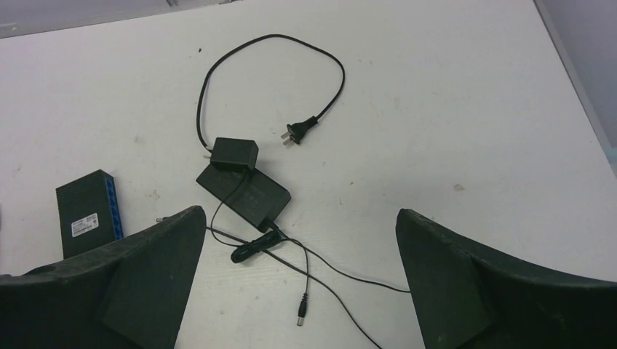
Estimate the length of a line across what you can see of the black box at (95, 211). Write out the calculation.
True size: about 7.3 cm
Edge pixels: (60, 218), (118, 208)
Size in the image = sqrt((118 - 60)^2 + (218 - 208)^2) = 59 px
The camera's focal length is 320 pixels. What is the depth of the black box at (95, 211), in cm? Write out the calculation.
Depth = focal length * true size / size in the image = 320 * 7.3 / 59 = 39.6 cm
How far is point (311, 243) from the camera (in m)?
0.39
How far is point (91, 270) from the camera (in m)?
0.07
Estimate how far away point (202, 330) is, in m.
0.36
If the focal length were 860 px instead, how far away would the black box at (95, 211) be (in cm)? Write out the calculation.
Depth = focal length * true size / size in the image = 860 * 7.3 / 59 = 106.4 cm
